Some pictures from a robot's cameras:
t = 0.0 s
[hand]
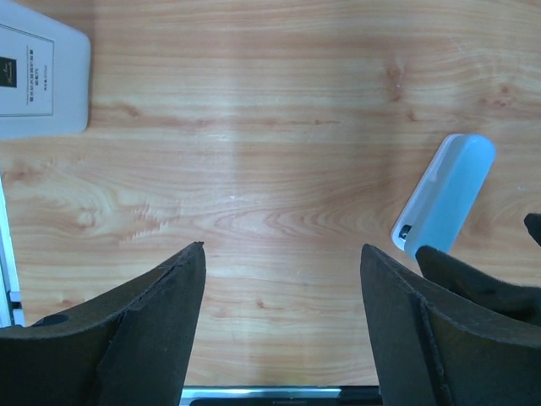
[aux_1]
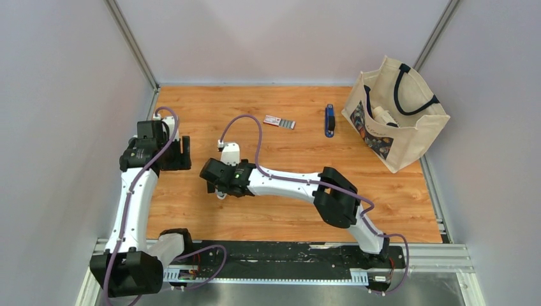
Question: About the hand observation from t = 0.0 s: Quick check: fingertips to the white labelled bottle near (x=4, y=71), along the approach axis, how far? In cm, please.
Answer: 10

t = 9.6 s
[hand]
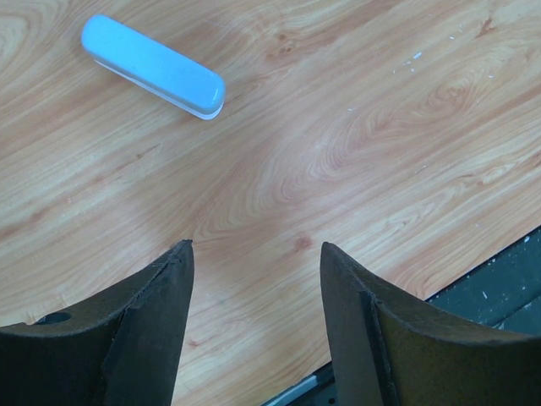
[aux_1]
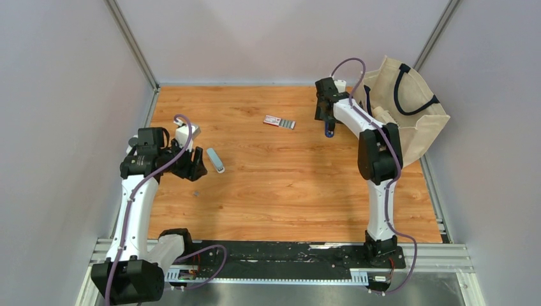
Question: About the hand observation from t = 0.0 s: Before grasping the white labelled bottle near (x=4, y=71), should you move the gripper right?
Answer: no

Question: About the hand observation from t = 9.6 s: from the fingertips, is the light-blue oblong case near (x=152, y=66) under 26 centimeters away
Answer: yes

